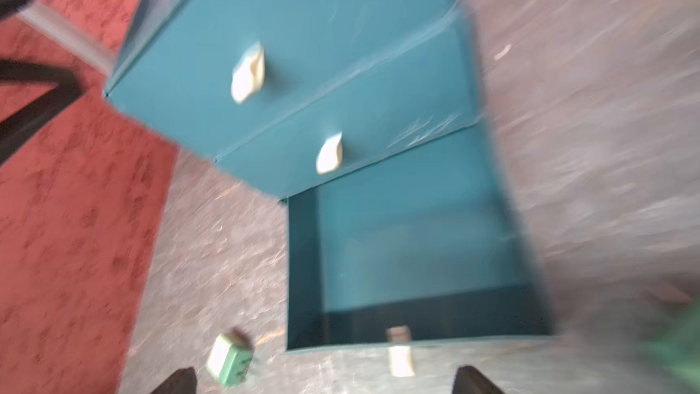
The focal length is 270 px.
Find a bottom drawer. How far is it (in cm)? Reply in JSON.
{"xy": [407, 250], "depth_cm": 25.5}
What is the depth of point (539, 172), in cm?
21.4
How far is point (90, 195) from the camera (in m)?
0.58
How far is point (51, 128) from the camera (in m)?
0.54
